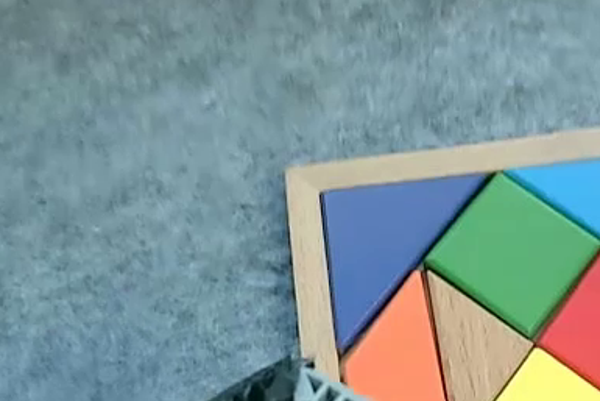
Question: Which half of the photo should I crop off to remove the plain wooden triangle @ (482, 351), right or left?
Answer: Right.

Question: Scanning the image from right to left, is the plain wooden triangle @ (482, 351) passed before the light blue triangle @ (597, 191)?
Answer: No.

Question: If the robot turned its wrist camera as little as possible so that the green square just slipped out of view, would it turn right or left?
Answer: Left.

